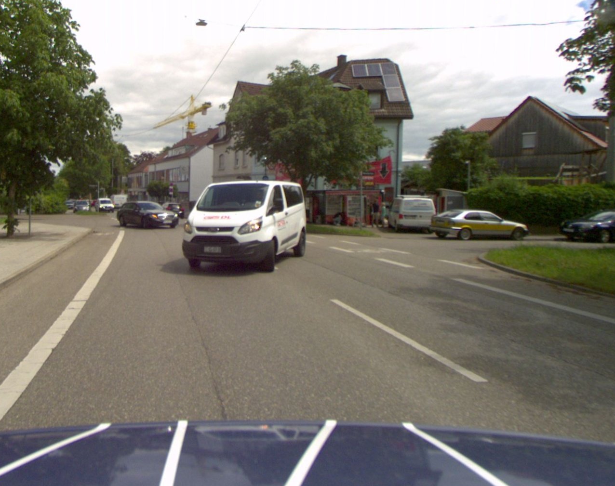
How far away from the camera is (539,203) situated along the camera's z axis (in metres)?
26.2

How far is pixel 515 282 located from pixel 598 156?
21926mm

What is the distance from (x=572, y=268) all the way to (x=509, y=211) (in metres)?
15.0

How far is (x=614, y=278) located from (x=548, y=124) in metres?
26.6

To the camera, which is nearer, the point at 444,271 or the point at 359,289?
the point at 359,289

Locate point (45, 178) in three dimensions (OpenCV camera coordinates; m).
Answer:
(-10.89, -2.57, 16.01)

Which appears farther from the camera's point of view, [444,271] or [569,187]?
[569,187]

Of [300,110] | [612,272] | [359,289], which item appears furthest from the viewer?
[300,110]

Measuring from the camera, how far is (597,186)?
33.2 m

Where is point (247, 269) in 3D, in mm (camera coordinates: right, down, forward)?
(-1504, 640, 10447)

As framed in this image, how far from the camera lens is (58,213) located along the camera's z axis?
35108 mm

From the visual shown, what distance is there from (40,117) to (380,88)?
24291 mm

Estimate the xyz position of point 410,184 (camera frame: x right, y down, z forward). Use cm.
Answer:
(866, -557, 4454)

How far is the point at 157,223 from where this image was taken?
838 inches

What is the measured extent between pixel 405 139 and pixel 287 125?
1214 cm

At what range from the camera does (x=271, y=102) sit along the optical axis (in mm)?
23203

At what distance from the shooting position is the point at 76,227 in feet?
76.9

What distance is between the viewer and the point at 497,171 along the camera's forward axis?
120ft

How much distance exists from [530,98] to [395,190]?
36.3ft

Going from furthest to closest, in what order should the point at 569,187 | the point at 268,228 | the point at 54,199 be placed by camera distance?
the point at 54,199 > the point at 569,187 > the point at 268,228

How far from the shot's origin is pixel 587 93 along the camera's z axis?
1046 centimetres

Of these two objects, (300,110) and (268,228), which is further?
(300,110)

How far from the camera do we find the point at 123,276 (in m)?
8.98
